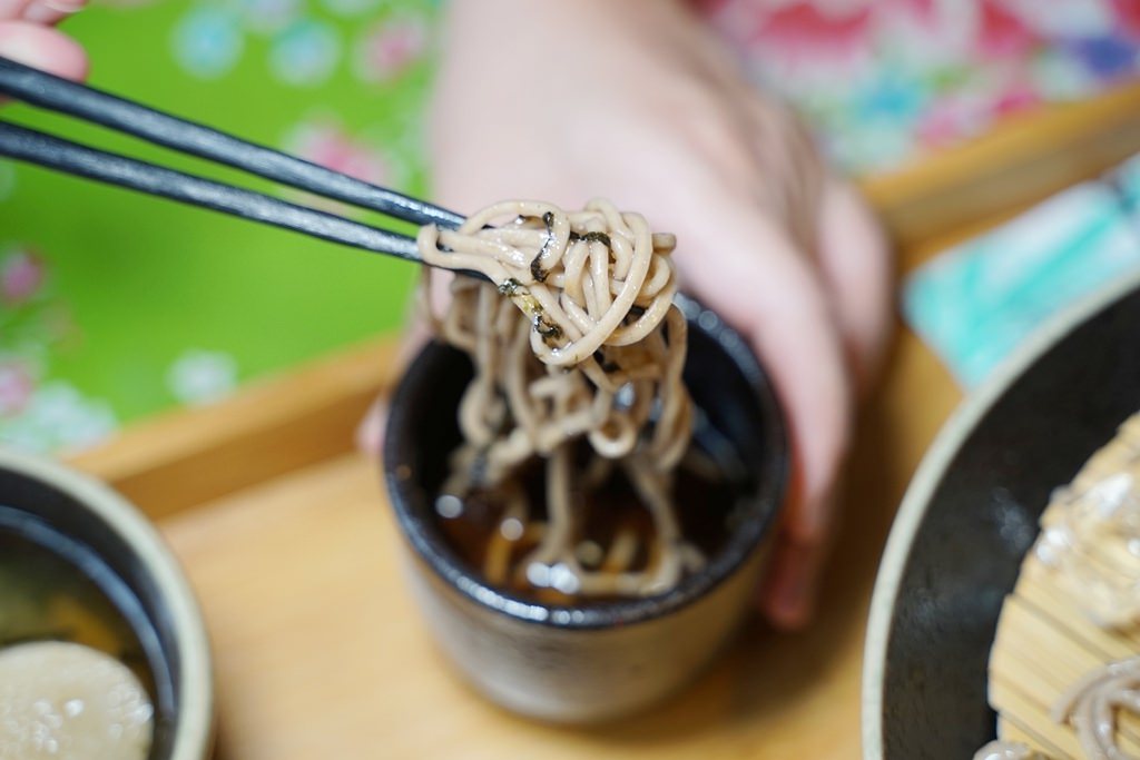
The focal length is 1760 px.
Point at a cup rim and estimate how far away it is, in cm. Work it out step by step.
Location: (605, 609)
Endpoints: (406, 536), (789, 469)
Apparent size = sqrt((789 - 406)^2 + (536 - 469)^2) = 389 px
Physical size: about 7.8 cm
Depth = focal length * physical size / apparent size = 1760 * 7.8 / 389 = 35.3 cm
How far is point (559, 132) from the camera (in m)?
0.415
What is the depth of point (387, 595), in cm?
43.2
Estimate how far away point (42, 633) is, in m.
0.361
